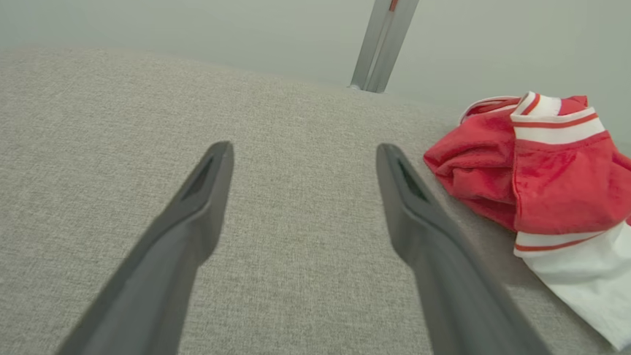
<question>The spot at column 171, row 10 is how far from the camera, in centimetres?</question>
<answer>around 65 centimetres</answer>
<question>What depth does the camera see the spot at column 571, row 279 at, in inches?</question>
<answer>around 10 inches</answer>
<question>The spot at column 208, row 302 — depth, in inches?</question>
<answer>around 8 inches</answer>
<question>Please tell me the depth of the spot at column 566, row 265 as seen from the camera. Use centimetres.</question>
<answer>around 24 centimetres</answer>
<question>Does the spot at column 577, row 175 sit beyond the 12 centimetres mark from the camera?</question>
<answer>yes</answer>
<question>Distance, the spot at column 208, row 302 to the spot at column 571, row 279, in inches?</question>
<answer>around 9 inches</answer>
